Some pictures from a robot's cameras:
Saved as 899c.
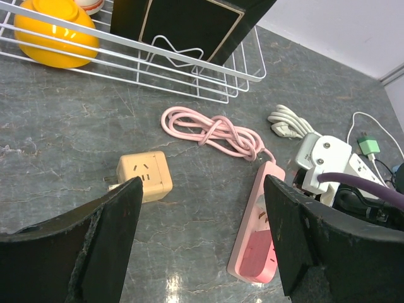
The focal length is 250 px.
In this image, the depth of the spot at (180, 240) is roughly 35 cm.
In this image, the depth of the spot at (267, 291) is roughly 37 cm.
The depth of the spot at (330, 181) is 20 cm.
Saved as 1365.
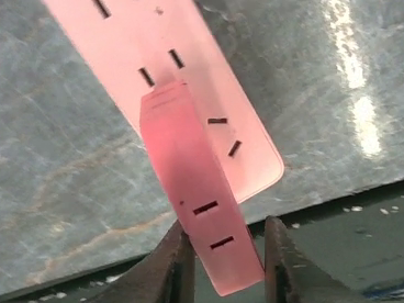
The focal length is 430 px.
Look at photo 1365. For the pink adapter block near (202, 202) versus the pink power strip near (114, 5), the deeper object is the pink power strip.
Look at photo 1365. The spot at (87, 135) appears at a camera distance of 21 cm.
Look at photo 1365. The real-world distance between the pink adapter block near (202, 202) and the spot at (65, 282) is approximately 16 cm.
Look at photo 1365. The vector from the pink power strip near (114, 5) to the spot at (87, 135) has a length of 7 cm.
